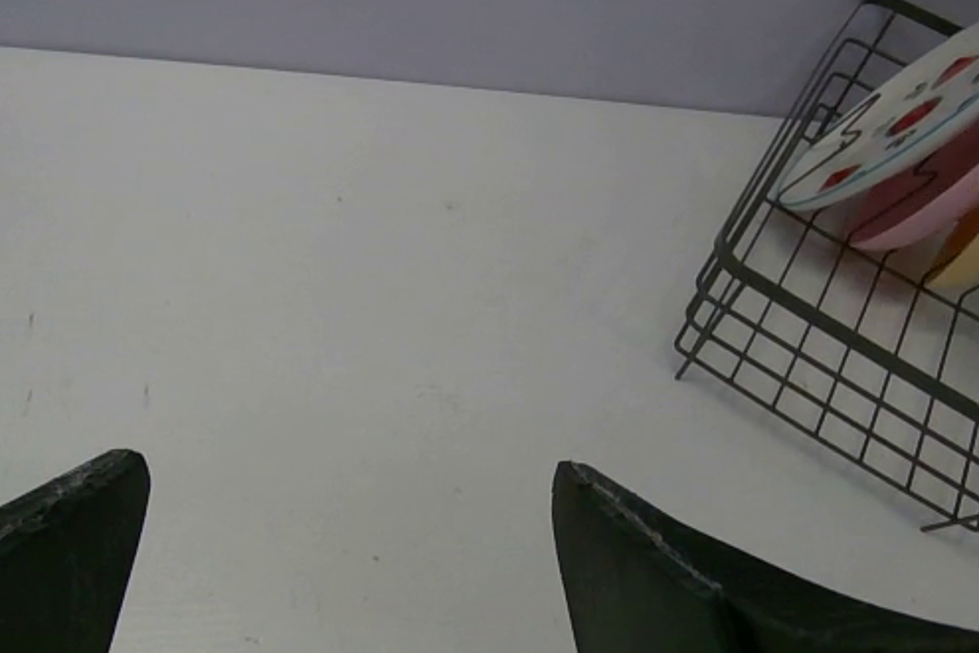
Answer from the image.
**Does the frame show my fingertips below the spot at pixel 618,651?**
No.

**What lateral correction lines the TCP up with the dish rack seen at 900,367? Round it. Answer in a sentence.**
I'd say 28 cm to the right.

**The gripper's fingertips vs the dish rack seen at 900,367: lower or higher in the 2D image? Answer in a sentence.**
The gripper's fingertips are lower in the 2D image.

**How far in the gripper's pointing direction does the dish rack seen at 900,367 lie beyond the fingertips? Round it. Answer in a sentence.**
I'd say 19 cm.

